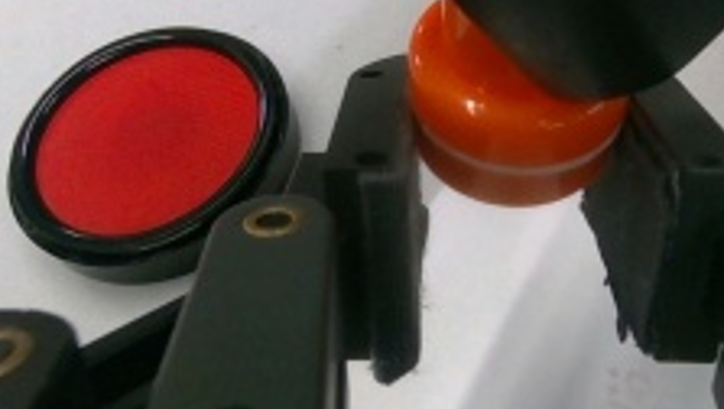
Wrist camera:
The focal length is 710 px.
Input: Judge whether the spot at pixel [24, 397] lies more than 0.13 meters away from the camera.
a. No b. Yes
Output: a.
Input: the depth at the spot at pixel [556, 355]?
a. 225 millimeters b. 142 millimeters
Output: b.
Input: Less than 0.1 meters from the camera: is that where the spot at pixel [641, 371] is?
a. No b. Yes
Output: a.
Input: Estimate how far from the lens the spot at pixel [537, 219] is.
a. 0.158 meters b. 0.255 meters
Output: a.
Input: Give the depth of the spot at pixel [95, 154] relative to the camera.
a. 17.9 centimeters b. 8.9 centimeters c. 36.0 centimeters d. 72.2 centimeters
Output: a.
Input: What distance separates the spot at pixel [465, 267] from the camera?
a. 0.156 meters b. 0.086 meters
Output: a.
